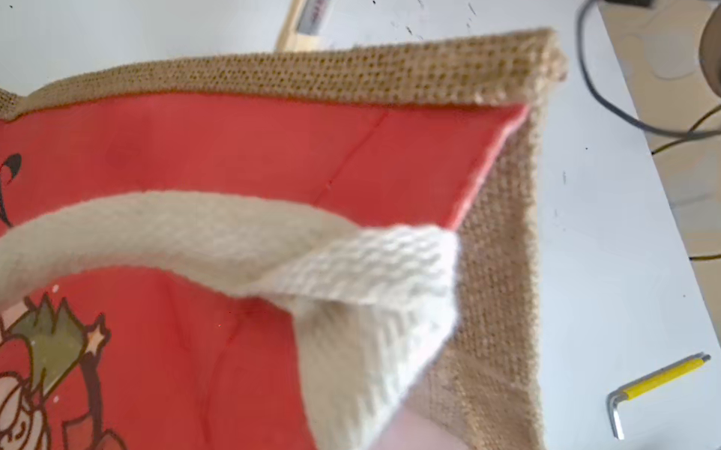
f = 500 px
Seen from the camera, pixel x=680, y=433 lies at a depth of 0.615 m.
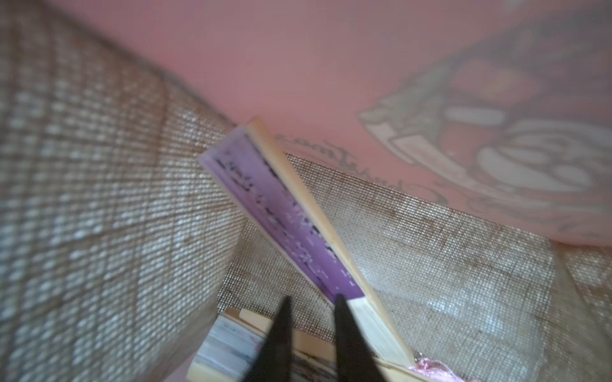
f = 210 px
Seen from the camera, pixel x=473, y=304 lies at a depth of 0.175 m.
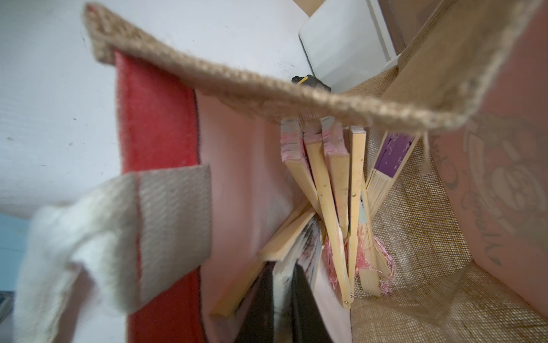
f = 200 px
Seen from the camera, pixel x=298, y=38 lies at a depth of 0.374 m.
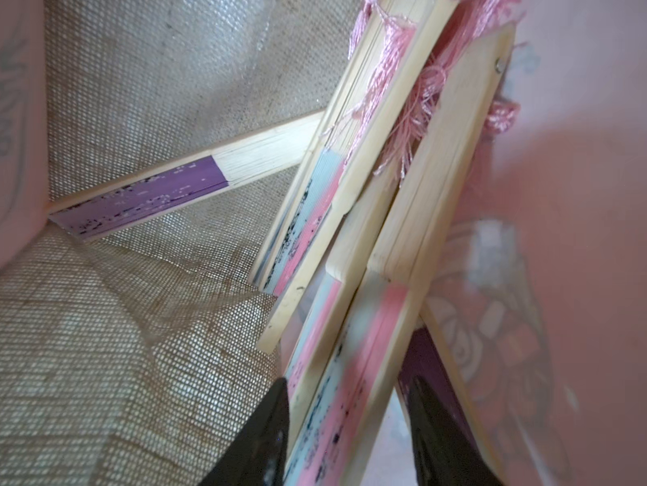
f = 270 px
Seen from the camera, pixel x=103, y=101 lies at a depth of 0.160 m.
